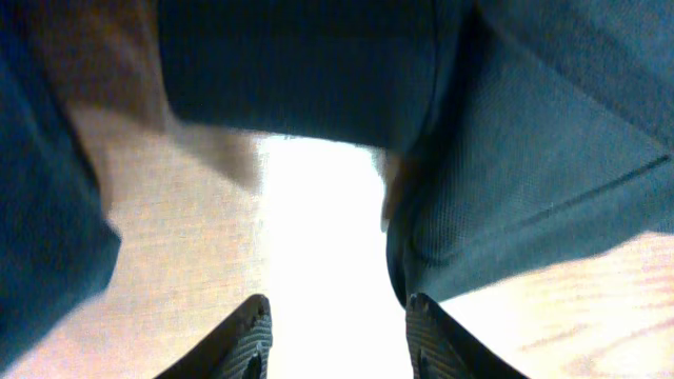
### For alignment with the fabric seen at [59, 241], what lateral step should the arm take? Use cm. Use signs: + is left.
4.9

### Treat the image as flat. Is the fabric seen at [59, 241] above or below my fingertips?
above

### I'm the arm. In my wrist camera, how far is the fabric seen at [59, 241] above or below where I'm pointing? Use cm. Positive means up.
3.8

